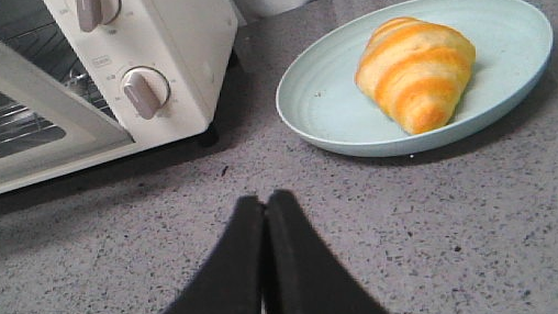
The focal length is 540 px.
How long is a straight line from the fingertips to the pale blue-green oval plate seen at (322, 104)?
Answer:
31.9 centimetres.
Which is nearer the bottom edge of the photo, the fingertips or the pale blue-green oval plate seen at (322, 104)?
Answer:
The fingertips.
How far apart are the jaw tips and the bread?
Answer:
25.9 centimetres.
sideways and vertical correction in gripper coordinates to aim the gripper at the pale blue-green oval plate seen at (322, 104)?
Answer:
Right: 4.7 centimetres, down: 9.4 centimetres.
